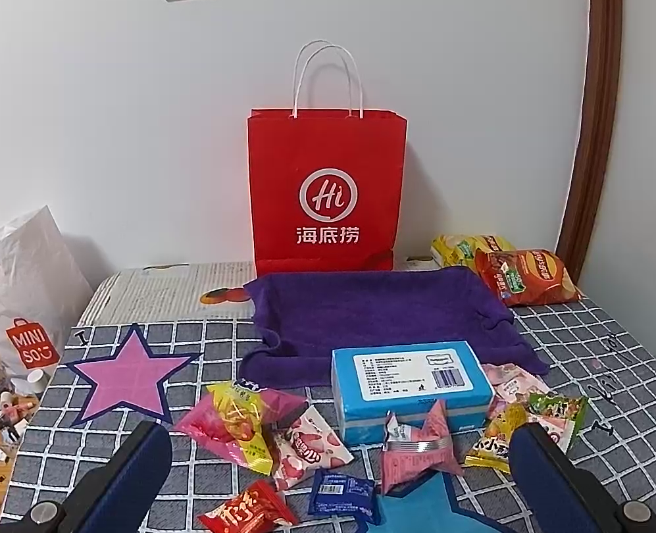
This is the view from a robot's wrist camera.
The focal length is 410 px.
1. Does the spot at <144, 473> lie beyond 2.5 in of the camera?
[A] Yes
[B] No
A
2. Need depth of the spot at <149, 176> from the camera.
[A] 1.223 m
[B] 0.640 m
B
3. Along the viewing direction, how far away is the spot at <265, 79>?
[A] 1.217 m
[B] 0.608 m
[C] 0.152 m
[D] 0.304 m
B
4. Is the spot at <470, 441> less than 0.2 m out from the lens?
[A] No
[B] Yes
A
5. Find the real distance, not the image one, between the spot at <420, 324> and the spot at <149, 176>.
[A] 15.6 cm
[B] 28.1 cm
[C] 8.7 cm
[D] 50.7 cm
D
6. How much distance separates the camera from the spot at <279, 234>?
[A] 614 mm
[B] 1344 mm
A
